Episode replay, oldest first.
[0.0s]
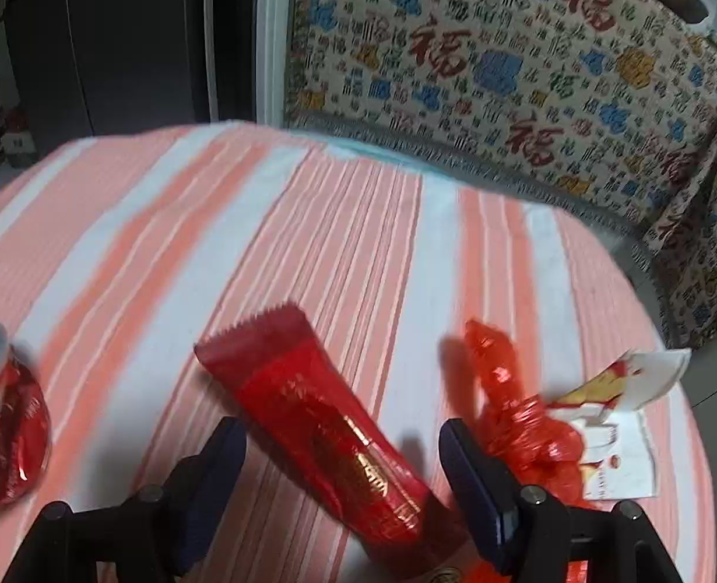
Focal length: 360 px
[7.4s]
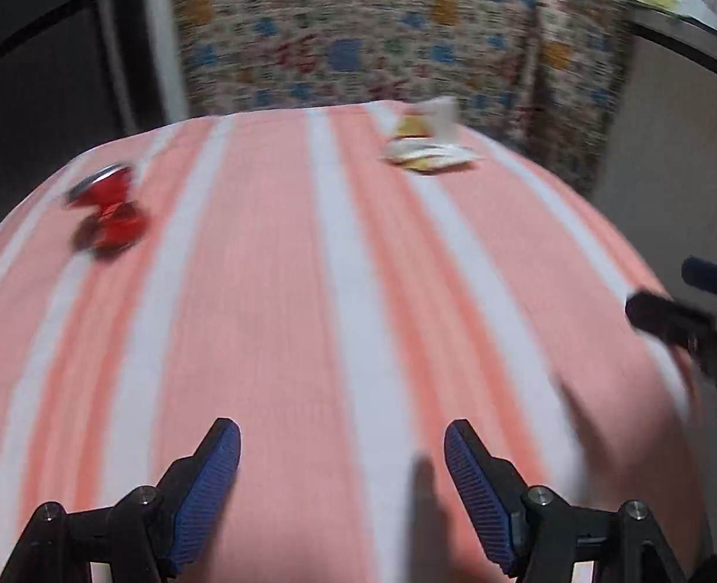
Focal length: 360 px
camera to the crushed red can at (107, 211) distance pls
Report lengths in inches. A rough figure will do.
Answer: 8 inches or so.
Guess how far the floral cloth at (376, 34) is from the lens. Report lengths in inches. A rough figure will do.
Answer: Depth: 29 inches.
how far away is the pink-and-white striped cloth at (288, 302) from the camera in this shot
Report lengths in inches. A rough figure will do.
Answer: The pink-and-white striped cloth at (288, 302) sits about 8 inches away.
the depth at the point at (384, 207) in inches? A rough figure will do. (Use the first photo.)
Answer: It's roughly 8 inches from the lens.
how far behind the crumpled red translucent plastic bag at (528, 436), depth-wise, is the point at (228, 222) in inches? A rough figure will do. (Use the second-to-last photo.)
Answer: Looks like 3 inches.
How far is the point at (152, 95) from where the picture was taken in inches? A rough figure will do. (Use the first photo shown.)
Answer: Maybe 27 inches.
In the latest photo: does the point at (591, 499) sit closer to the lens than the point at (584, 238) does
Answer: yes
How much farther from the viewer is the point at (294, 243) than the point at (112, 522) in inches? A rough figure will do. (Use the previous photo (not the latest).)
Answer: I'd say 5 inches.
